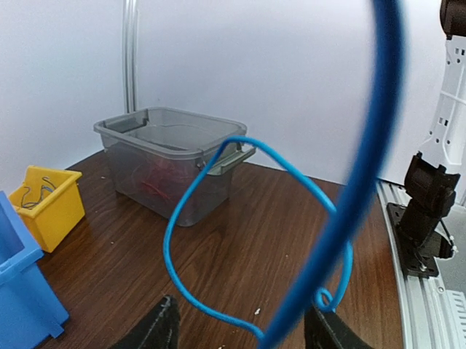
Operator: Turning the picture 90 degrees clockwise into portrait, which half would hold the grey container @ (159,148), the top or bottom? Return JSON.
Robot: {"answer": "top"}
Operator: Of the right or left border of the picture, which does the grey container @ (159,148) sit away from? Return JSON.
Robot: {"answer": "right"}
